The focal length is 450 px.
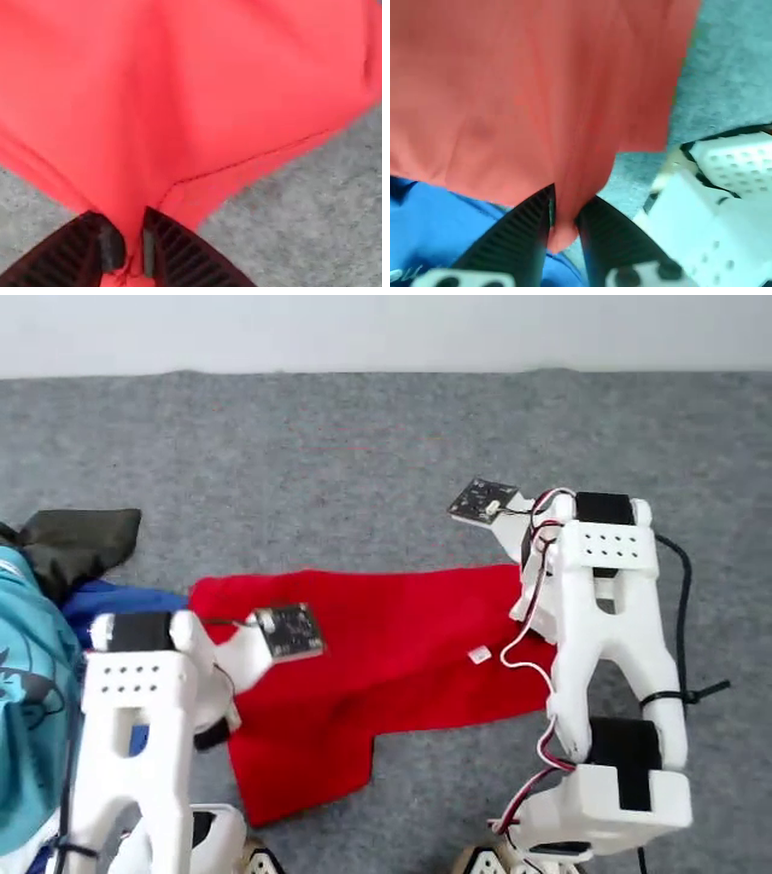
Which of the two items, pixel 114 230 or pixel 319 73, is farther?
pixel 319 73

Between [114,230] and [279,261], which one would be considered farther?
[279,261]

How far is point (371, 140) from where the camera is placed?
0.602ft

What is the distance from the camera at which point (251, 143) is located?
161 millimetres

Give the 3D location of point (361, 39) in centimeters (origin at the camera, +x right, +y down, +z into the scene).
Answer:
(5.3, -3.2, 14.5)

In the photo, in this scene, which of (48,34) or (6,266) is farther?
(6,266)

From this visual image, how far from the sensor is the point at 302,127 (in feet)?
0.517

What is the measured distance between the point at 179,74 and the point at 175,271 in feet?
0.226

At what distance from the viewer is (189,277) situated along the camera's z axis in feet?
0.330

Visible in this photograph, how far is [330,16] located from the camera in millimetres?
144

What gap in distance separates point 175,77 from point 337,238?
0.355 ft

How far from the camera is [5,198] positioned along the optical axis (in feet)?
0.622

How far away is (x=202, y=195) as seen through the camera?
170 mm

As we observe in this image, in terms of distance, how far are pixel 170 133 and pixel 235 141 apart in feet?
0.076

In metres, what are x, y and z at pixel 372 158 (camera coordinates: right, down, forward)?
(0.072, 0.006, 0.187)

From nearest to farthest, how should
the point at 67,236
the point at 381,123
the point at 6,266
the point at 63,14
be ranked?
the point at 67,236 < the point at 63,14 < the point at 381,123 < the point at 6,266

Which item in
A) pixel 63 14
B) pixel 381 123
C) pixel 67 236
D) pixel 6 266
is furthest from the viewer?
pixel 6 266

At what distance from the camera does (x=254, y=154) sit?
0.537 feet

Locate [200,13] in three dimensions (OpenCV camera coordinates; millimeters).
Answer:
(3, -40, 140)

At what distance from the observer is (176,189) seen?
16.7cm

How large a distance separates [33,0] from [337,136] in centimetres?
12.2

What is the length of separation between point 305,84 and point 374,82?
22 mm
